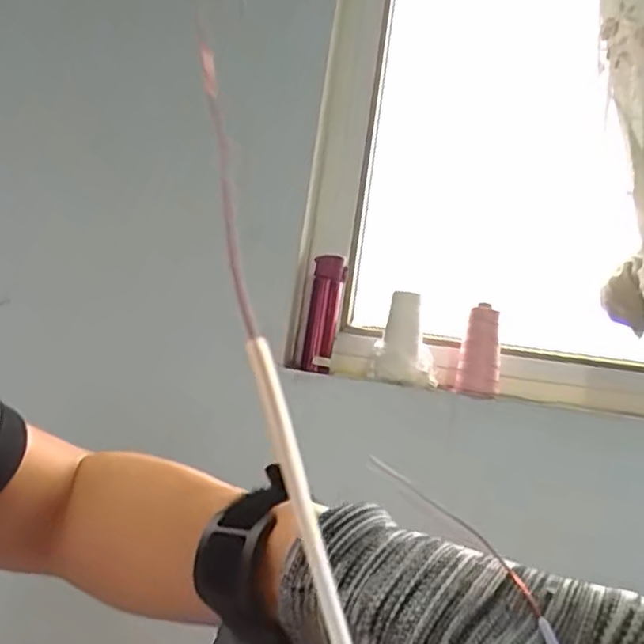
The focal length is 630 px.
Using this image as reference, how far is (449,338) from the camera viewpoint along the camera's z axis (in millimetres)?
1173

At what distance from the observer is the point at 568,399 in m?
1.191

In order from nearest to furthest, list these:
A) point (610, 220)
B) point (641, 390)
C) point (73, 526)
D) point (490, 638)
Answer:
point (490, 638)
point (73, 526)
point (610, 220)
point (641, 390)

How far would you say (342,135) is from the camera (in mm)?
1063

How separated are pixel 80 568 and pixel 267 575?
14.9cm

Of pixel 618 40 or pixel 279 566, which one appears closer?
pixel 279 566

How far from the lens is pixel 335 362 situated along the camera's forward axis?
1179 millimetres

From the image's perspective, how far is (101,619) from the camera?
1.185m

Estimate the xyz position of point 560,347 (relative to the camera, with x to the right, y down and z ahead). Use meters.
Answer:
(0.474, 0.051, 1.247)

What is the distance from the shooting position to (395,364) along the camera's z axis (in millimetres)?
1106

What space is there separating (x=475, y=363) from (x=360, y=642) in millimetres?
983

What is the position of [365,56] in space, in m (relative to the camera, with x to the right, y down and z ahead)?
(0.068, -0.417, 0.987)

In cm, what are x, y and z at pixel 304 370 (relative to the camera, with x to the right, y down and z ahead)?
(-3.1, 8.5, 109.8)

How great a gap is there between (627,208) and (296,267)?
0.590 meters

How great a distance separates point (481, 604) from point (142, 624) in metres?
1.174

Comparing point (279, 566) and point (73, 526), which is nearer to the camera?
point (279, 566)

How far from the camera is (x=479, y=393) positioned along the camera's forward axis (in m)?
1.110

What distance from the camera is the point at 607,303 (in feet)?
3.613

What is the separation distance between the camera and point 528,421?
1125 millimetres

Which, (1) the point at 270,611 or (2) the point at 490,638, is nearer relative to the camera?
(2) the point at 490,638

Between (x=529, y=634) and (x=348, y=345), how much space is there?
1.002 m

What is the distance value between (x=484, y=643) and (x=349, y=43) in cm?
98.7

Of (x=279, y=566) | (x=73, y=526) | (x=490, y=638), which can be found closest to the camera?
(x=490, y=638)
